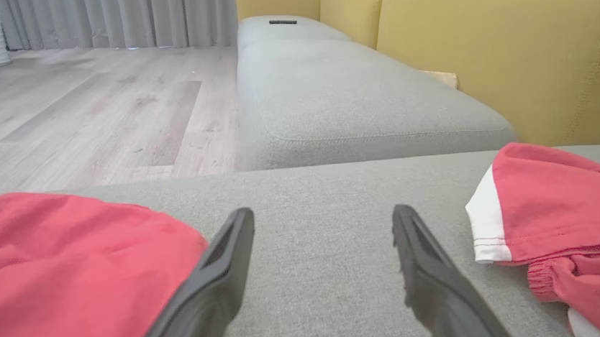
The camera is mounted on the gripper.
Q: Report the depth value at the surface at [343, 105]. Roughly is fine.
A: about 0.72 metres
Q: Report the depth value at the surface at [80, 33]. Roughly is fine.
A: about 3.38 metres
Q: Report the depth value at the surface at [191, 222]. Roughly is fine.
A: about 0.33 metres
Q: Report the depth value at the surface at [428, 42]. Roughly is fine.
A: about 1.17 metres
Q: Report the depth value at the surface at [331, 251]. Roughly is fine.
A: about 0.29 metres
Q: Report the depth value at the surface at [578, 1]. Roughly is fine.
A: about 0.63 metres
